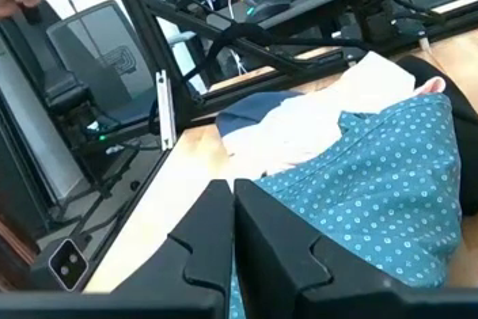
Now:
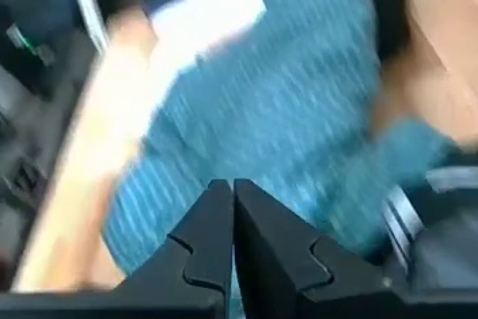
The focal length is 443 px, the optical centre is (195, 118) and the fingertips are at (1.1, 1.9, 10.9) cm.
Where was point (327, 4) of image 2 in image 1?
[409, 142]
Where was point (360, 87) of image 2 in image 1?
[441, 240]
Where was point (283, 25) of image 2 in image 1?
[359, 155]
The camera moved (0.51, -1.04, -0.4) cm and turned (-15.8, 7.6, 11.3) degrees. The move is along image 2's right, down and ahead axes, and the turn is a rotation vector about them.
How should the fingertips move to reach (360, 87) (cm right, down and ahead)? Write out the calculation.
In image 1: (441, 240)
Lens distortion: small, but the shift is too small to rely on once the turn is undone
Depth ≈ 27.7 cm
Right of the camera = (x − centre x) × depth ÷ focal length = (360 − 195) × 27.7 ÷ 443 = 10.3 cm
Down from the camera = (y − centre y) × depth ÷ focal length = (87 − 118) × 27.7 ÷ 443 = -1.9 cm
Offset = (right, down, depth) − fingertips = (10.3, -1.9, 27.7) − (1.1, 1.9, 10.9) = (9.2, -3.8, 16.8) cm
Is that point where the fingertips would close? no
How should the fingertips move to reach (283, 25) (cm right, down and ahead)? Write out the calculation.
In image 1: (359, 155)
Lens distortion: small, but the shift is too small to rely on once the turn is undone
Depth ≈ 32.3 cm
Right of the camera = (x − centre x) × depth ÷ focal length = (283 − 195) × 32.3 ÷ 443 = 6.4 cm
Down from the camera = (y − centre y) × depth ÷ focal length = (25 − 118) × 32.3 ÷ 443 = -6.8 cm
Offset = (right, down, depth) − fingertips = (6.4, -6.8, 32.3) − (1.1, 1.9, 10.9) = (5.3, -8.7, 21.4) cm
Is that point where the fingertips would close? no
